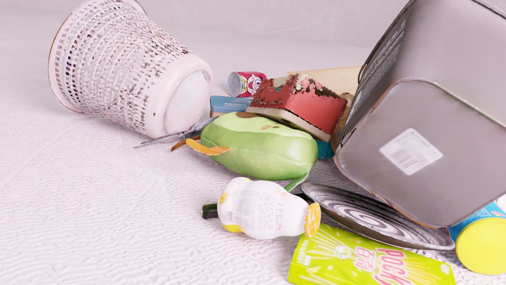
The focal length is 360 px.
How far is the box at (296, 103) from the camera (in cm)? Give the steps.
Edge pixels: (259, 86), (339, 117)
True size ~ 13.2 cm
Size in pixels = sqrt((339 - 259)**2 + (117 - 86)**2) = 86 px
Depth = focal length * true size / size in pixels = 360 * 13.2 / 86 = 55.3 cm
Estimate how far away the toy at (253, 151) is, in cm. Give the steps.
Edge pixels: (187, 138), (305, 180)
True size ~ 18.3 cm
Size in pixels = sqrt((305 - 187)**2 + (180 - 138)**2) = 125 px
Depth = focal length * true size / size in pixels = 360 * 18.3 / 125 = 52.7 cm
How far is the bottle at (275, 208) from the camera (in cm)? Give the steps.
Edge pixels: (219, 198), (319, 225)
True size ~ 11.2 cm
Size in pixels = sqrt((319 - 219)**2 + (225 - 198)**2) = 104 px
Depth = focal length * true size / size in pixels = 360 * 11.2 / 104 = 38.8 cm
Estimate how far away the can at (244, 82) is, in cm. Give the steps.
Edge pixels: (227, 78), (266, 78)
True size ~ 10.2 cm
Size in pixels = 266 - 227 = 39 px
Depth = focal length * true size / size in pixels = 360 * 10.2 / 39 = 94.2 cm
